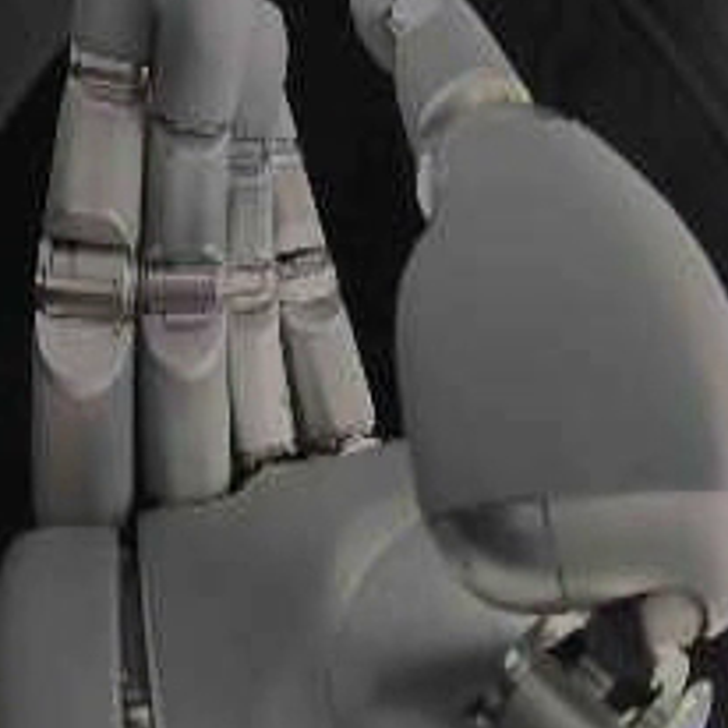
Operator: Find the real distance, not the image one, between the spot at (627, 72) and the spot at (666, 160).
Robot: Looks like 165 mm.
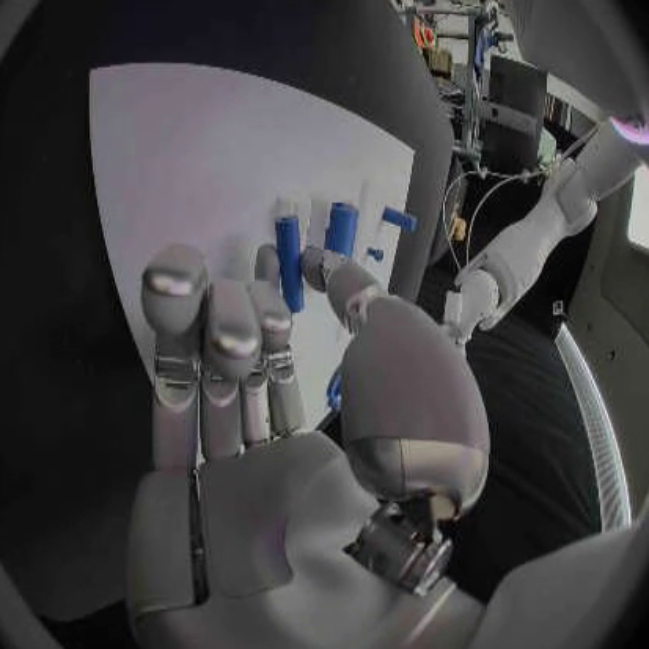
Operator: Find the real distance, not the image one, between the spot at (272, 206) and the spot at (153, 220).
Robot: Looks like 80 mm.
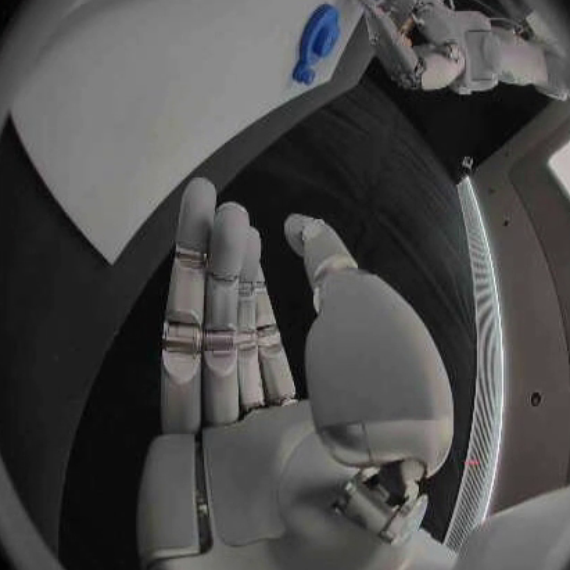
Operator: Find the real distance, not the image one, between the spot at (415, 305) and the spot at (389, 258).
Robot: Looks like 253 mm.
